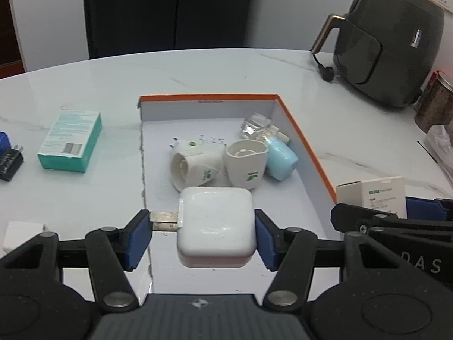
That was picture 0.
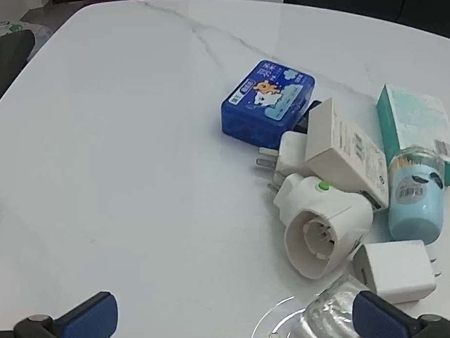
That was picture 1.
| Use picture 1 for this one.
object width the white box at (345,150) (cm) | 8.7 |
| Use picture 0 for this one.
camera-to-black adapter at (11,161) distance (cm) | 33.3 |
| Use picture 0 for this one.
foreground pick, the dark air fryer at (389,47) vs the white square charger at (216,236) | white square charger |
